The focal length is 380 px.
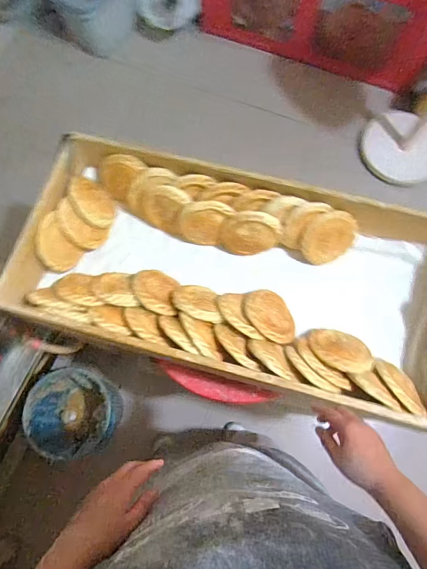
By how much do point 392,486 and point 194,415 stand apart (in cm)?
98.2

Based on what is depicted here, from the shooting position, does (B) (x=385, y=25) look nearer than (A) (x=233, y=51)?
Yes

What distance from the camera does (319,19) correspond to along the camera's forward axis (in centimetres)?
162.8

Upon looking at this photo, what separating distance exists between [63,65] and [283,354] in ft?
6.27

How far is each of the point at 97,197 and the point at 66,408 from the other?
2.565 ft

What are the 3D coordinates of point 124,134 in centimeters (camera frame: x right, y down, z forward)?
(-48.9, -82.1, 206.1)

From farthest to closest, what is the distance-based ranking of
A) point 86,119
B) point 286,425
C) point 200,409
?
1. point 86,119
2. point 200,409
3. point 286,425

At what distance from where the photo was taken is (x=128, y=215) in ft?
3.13

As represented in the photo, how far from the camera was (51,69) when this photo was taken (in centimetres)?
187.0

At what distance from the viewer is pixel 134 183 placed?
0.85 meters

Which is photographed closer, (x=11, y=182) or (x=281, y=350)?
(x=281, y=350)

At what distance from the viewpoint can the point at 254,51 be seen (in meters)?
1.80

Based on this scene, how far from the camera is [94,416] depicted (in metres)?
1.29

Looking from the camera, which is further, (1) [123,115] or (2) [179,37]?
(1) [123,115]

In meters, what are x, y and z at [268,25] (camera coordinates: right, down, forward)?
(0.252, -1.181, 1.713)

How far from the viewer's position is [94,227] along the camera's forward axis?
2.760 feet

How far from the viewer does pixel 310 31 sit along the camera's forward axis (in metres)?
1.67

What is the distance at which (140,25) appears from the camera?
5.952ft

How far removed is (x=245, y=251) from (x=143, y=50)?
61.02 inches

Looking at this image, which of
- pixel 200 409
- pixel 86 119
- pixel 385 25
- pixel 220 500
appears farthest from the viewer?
pixel 86 119

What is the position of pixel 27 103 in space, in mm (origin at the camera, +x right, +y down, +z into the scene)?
(-911, -887, 1841)

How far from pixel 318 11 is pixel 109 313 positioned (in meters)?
1.63

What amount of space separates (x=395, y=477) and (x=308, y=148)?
179.0 cm
